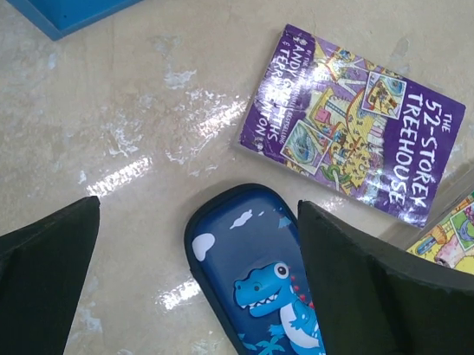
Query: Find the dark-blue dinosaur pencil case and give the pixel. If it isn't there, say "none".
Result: (262, 281)
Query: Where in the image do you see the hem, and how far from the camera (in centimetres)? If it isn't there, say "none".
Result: none
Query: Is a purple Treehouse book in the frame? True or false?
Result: true
